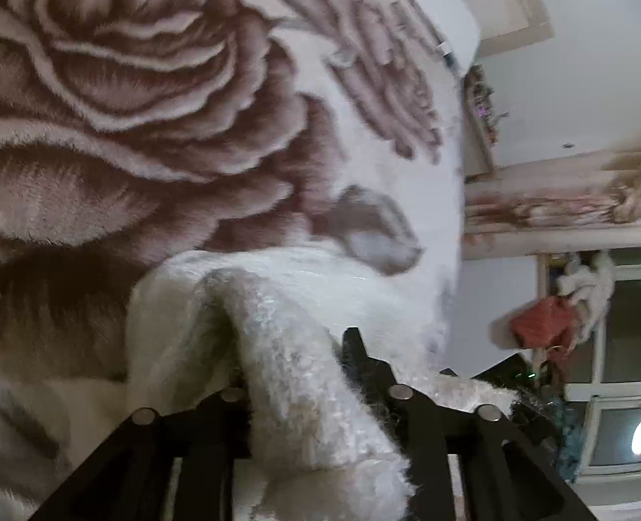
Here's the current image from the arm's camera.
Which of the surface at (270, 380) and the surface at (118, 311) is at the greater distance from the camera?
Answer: The surface at (118, 311) is farther.
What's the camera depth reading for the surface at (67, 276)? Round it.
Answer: Maybe 12 cm.
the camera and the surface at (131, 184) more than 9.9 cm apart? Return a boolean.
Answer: True
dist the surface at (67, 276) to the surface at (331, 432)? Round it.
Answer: The distance is about 15 cm.
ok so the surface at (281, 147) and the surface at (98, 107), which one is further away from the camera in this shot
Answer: My answer is the surface at (281, 147).
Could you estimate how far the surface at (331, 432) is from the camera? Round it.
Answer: It's 6 cm away.
